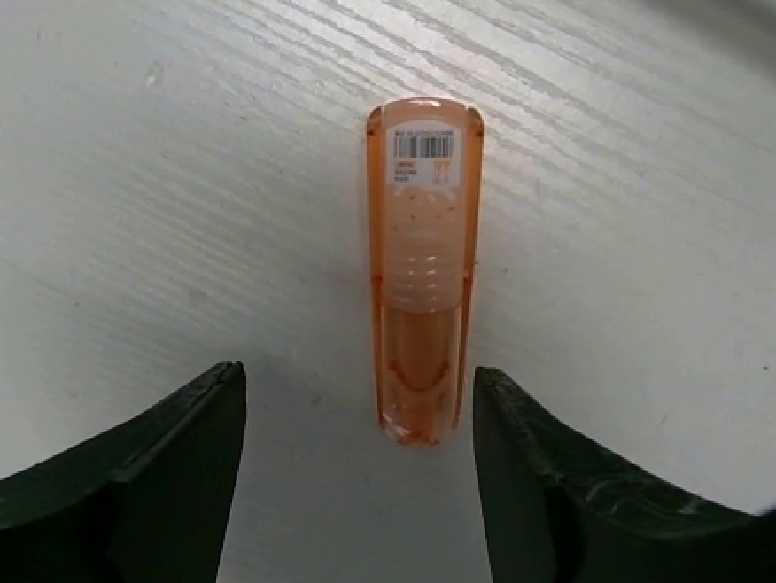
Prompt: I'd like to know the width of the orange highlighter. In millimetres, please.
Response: 25 mm

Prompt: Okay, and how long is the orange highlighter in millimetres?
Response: 86 mm

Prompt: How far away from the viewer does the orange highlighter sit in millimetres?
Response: 164 mm

